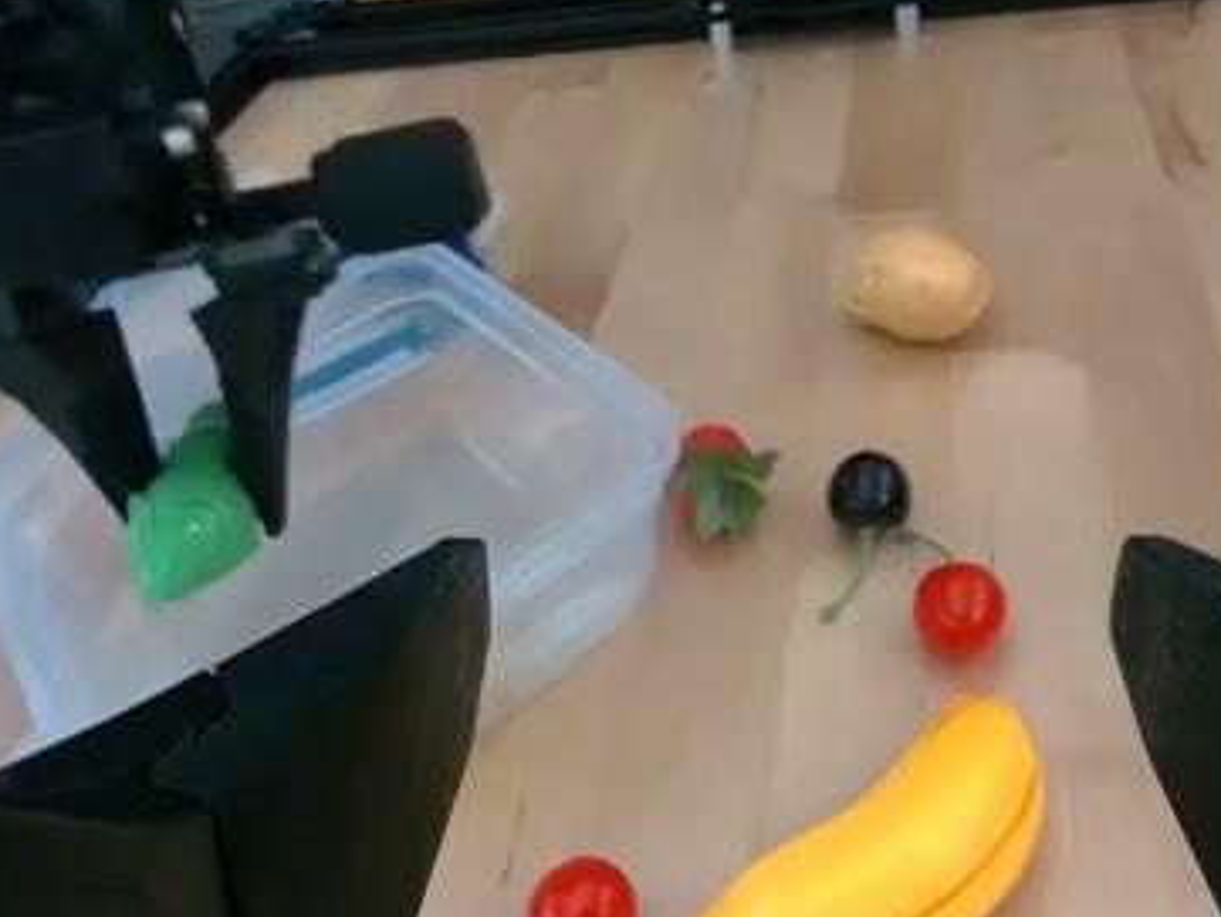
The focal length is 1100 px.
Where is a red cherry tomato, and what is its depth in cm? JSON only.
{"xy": [958, 604], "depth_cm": 29.5}
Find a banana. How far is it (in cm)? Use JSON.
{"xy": [867, 898], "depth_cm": 22.8}
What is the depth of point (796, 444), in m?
0.377
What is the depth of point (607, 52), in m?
0.660
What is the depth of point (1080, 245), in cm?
43.9
